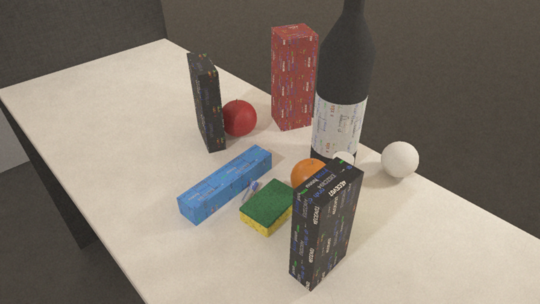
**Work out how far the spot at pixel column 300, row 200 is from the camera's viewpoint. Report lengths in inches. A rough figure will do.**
16in.

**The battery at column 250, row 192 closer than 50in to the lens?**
Yep.

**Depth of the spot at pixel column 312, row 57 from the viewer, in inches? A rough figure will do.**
27in.

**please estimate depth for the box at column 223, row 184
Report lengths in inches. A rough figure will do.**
24in.

